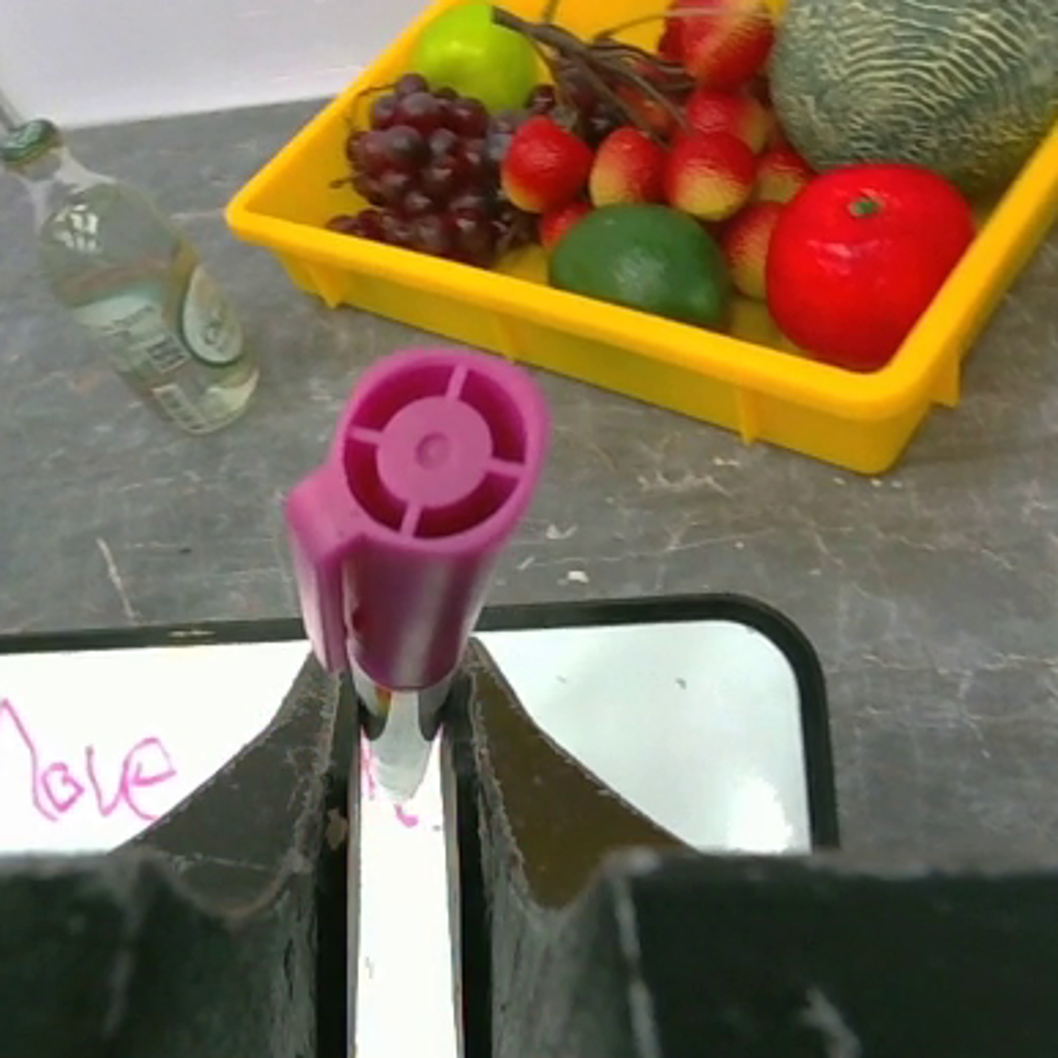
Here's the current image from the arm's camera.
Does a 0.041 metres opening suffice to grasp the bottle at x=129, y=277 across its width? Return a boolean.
false
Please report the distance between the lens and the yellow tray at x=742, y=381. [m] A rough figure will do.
0.38 metres
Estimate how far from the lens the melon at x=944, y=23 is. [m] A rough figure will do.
0.38 metres
